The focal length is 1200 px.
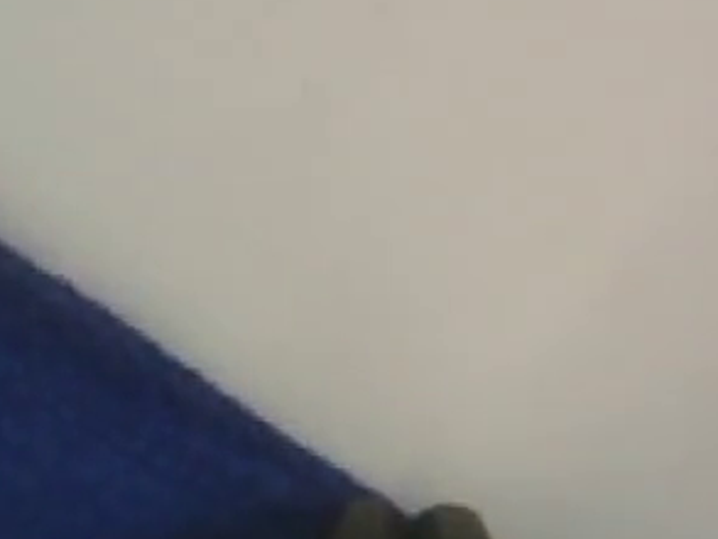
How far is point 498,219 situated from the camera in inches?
4.48

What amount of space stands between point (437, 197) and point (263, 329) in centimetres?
2.1

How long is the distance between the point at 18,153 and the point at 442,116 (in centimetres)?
3.9

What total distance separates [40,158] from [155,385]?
0.023 meters

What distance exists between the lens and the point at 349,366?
4.49 inches

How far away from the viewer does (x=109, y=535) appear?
0.364 feet

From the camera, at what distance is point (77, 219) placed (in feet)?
0.367

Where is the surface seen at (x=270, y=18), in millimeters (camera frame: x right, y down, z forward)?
(-8, -23, 112)

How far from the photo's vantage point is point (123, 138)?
112mm

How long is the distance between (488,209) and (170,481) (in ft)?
0.127

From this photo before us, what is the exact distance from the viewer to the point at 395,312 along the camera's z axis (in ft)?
0.374

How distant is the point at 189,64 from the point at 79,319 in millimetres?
25

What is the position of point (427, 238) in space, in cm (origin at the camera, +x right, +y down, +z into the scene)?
(0.6, -0.3, 11.4)

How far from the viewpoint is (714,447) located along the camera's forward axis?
0.380ft

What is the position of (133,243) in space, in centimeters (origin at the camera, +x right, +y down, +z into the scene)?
(-2.1, -0.2, 11.2)

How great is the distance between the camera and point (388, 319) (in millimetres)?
114

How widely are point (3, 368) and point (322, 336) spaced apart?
29 mm

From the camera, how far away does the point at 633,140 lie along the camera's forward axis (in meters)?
0.114
